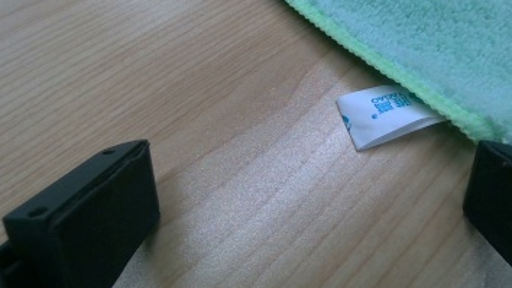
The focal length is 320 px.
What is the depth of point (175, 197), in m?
0.097
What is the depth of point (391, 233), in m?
0.093
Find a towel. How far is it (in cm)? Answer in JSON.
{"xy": [485, 45], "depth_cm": 11.7}
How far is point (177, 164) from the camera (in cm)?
10.2
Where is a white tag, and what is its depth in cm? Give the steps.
Position in the image: (384, 112)
Endpoints: (346, 125), (418, 99)
Size in pixels = √((418 − 346)² + (125 − 99)²) = 77 px
Actual size ≈ 2.6 cm
Distance = focal length × actual size ÷ size in pixels = 320 × 2.6 ÷ 77 = 10.8 cm
